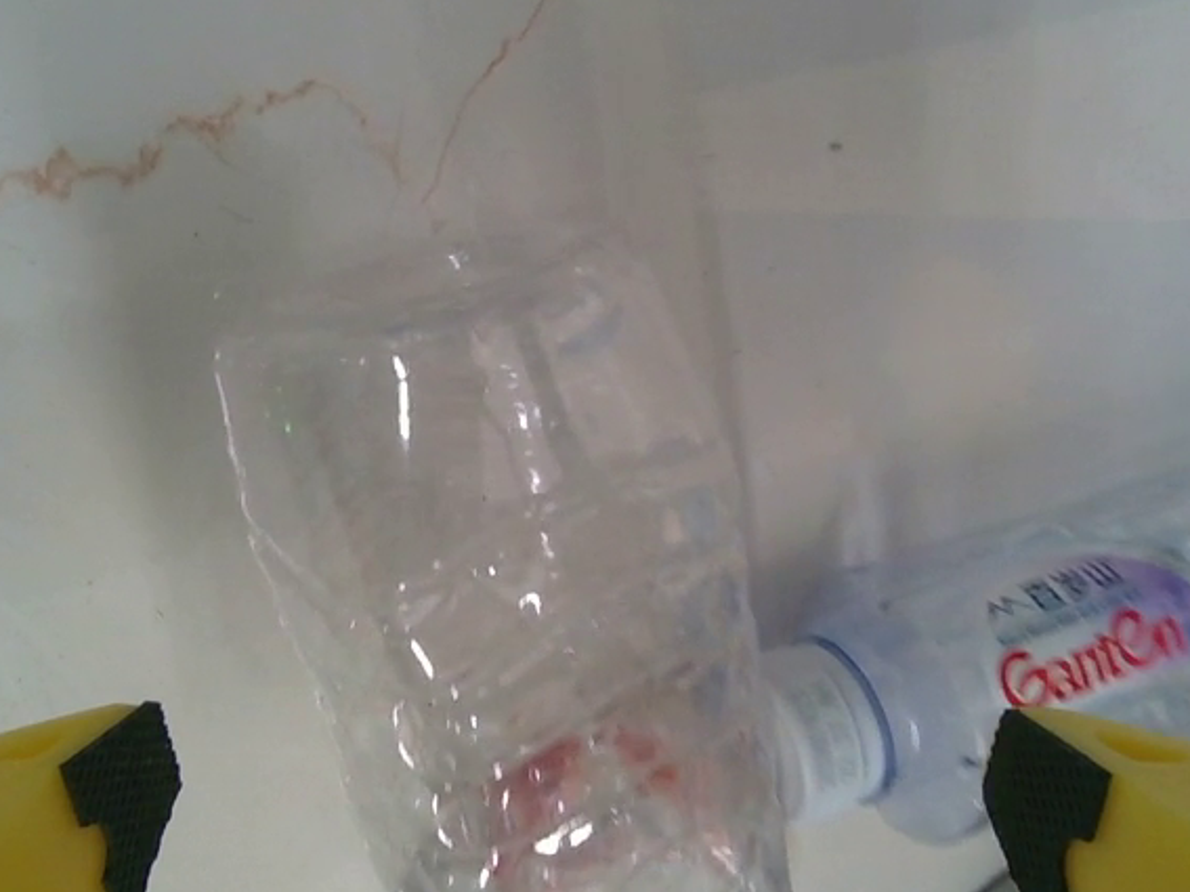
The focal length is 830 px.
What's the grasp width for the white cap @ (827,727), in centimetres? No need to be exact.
2 centimetres
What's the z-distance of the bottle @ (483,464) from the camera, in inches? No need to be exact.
6 inches
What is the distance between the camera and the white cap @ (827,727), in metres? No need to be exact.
0.15 metres
